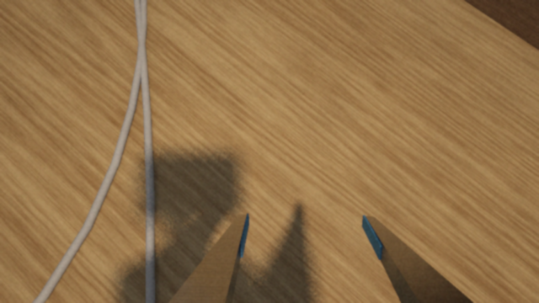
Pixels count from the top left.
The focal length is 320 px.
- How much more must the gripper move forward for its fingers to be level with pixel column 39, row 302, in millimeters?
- about 37 millimeters
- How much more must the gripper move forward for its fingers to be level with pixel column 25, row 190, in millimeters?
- about 74 millimeters
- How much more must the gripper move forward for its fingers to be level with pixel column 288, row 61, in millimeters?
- about 158 millimeters
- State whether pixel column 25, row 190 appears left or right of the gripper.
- left
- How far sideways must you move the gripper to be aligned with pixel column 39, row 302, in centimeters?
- 14.2 centimeters to the left
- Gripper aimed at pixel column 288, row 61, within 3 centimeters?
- no
